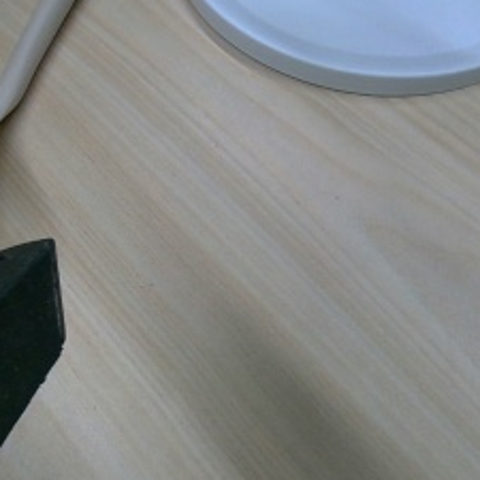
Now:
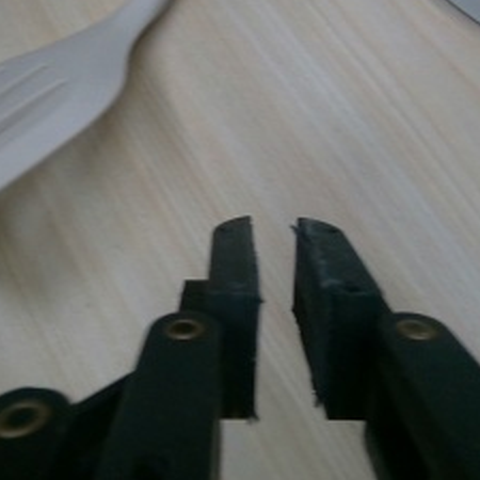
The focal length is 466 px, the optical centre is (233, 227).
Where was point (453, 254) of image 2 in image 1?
[281, 259]
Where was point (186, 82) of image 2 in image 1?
[45, 156]
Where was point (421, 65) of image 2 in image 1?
[237, 111]
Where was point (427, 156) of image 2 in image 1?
[251, 183]
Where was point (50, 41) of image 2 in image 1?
out of view
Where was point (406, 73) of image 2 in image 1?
[226, 120]
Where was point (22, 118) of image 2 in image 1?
out of view
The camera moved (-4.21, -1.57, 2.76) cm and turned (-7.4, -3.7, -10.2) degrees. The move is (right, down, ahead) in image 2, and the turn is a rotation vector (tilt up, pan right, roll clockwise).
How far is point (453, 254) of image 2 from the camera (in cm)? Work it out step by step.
Same point in image 1: (281, 259)
Lens distortion: small
Corrected for the turn = (281, 259) rotated by (7.4, 3.7, 10.2) degrees = (310, 210)
Disparity in x = 310 - 453 = -143 px
Pixels from centre = 310 - 233 = 77 px
Depth = (focal length * move right - pixels from centre * move ahead) / disparity = (466 * (-4.21) - 77 * 2.76) / (-143) = (-1961.86 - 212.52) / (-143) = -2174.38 / (-143) = 15.2 cm
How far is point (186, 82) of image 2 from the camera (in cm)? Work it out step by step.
Same point in image 1: (45, 156)
Lens distortion: small
Corrected for the turn = (45, 156) rotated by (7.4, 3.7, 10.2) degrees = (94, 65)
Disparity in x = 94 - 186 = -92 px
Pixels from centre = 94 - 233 = -139 px
Depth = (focal length * move right - pixels from centre * move ahead) / disparity = (466 * (-4.21) - (-139) * 2.76) / (-92) = (-1961.86 - (-383.64)) / (-92) = -1578.22 / (-92) = 17.2 cm
